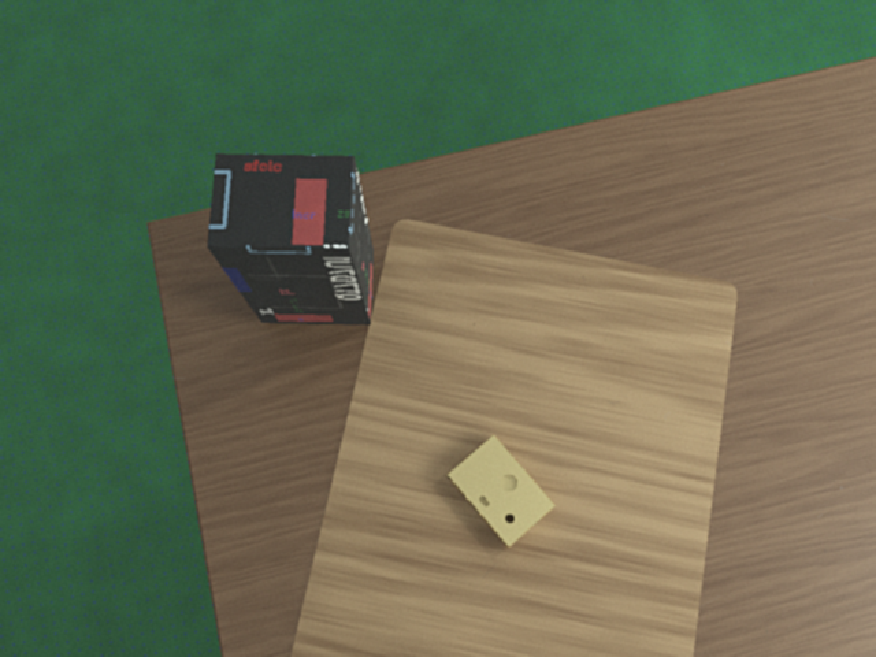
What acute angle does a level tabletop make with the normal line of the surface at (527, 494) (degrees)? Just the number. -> 90
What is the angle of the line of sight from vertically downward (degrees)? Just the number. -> 15
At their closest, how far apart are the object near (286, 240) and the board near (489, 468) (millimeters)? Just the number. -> 117
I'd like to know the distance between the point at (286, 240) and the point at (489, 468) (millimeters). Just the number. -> 215
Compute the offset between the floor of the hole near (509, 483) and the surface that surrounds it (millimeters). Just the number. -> 3
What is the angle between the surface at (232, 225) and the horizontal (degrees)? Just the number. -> 0
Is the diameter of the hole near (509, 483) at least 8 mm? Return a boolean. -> true
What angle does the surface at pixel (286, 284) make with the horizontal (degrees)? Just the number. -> 90
